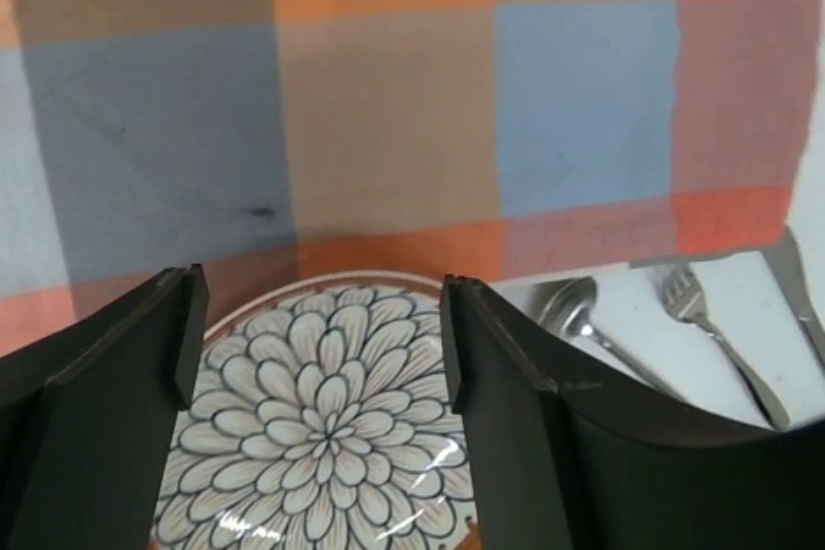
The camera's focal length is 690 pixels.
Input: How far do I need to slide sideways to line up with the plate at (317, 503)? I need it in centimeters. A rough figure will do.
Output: 1 centimetre to the left or so.
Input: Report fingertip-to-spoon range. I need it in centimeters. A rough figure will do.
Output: 28 centimetres.
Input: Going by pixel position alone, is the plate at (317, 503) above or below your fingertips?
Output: The plate at (317, 503) appears below the fingertips in the photo.
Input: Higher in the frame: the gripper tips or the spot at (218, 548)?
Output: The gripper tips are higher in the frame.
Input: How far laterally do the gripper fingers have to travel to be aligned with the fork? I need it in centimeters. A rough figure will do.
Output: 21 centimetres to the right, roughly.
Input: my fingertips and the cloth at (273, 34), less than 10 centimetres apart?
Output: no
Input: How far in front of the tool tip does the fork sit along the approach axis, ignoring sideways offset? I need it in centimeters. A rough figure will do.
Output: Around 14 centimetres to go.
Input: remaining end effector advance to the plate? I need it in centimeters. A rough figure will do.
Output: The plate: 3 centimetres.
